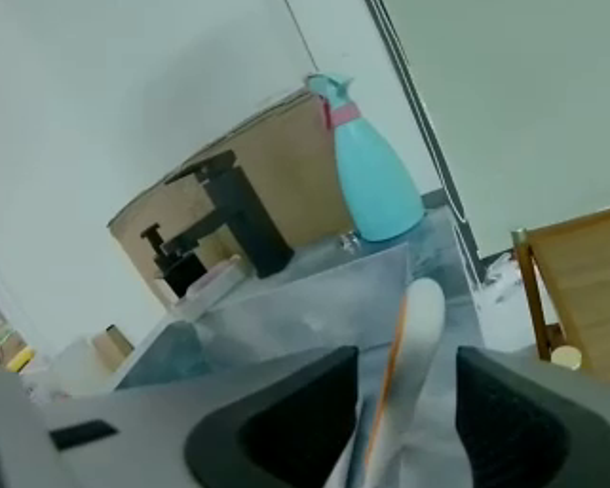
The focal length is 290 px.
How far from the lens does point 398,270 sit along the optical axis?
0.966 ft

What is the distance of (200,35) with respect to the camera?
0.417 m

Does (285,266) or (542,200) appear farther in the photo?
(542,200)

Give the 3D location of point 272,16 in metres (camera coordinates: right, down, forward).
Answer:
(-0.071, -0.325, 0.365)

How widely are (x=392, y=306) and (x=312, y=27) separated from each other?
1.251 ft

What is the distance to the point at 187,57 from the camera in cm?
44.1

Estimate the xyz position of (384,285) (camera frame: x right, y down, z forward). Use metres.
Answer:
(0.085, 0.047, 0.309)

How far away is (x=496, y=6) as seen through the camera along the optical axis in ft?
1.151

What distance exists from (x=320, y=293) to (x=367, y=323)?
6.9 cm

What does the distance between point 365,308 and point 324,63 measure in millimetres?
328

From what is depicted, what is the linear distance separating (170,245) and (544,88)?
686 millimetres

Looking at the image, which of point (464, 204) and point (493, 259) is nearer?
point (464, 204)

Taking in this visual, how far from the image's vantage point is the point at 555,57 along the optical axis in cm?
35.0

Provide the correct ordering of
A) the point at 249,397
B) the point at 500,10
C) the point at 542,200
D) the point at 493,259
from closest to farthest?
the point at 249,397
the point at 500,10
the point at 542,200
the point at 493,259

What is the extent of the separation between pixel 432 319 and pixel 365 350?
305mm

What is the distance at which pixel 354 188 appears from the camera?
0.306 meters

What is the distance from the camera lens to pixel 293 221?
1.514 feet

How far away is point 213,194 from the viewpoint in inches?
14.73

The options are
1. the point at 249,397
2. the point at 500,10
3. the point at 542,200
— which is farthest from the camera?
the point at 542,200

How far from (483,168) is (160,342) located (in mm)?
684

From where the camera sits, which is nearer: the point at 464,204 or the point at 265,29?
the point at 265,29

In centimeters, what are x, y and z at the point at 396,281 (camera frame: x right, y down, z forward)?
(9.6, 4.3, 30.2)

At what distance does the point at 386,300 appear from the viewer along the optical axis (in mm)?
318
